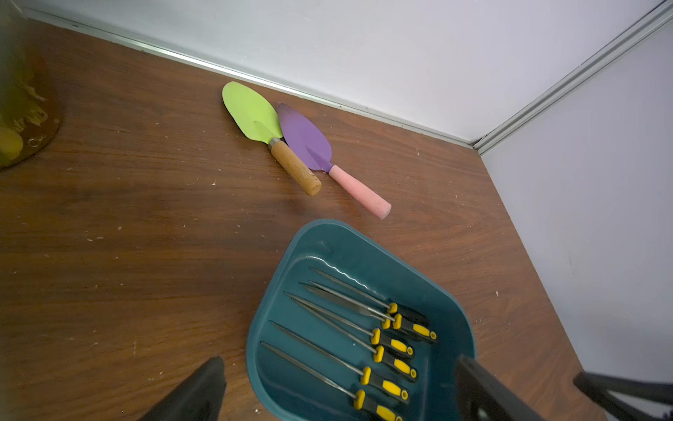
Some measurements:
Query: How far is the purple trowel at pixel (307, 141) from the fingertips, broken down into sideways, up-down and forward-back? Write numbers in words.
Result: left by four centimetres / up by four centimetres / forward by thirty-one centimetres
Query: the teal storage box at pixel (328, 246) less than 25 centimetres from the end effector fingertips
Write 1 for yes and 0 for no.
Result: 1
